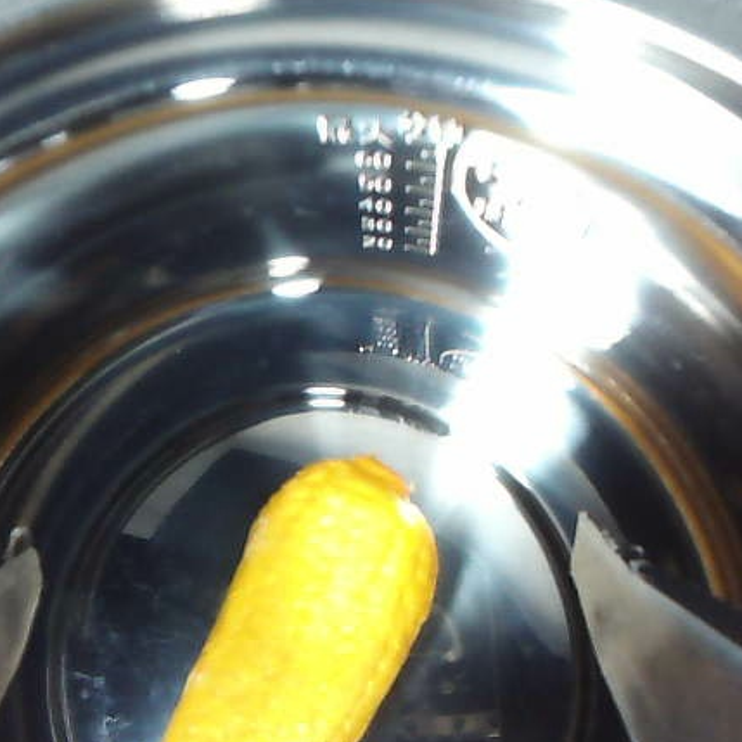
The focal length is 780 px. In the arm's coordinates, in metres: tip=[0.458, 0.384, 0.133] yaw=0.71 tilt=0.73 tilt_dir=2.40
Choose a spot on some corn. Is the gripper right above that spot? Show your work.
Corn: pixel (327, 602)
Going straight down, the gripper lands at: (321, 568)
Error right in the image ≈ 0.001 m
Error up in the image ≈ -0.006 m
Image right, in the arm's axes = (cos(yaw), sin(yaw)) = (cos(0.71), sin(0.71)) = (0.758, 0.652)
Image up, in the arm's axes = (-sin(yaw), cos(yaw)) = (-0.652, 0.758)
Move = error right × image right + error up × image up = 0.001 × (0.758, 0.652) + (-0.006) × (-0.652, 0.758) = (0.005, -0.004) m
Goal = tip + move = (0.458, 0.384) + (0.005, -0.004) = (0.463, 0.380) m
Distance to move = √(0.005² + (-0.004)²) = 0.006 m
Lined up (within 0.02 m)? 0.006 < 0.02, so yes
